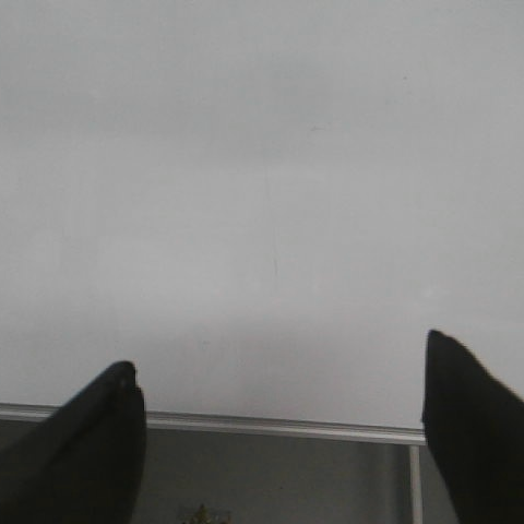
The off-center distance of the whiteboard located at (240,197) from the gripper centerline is 24 mm left.
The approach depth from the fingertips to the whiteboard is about 210 mm.
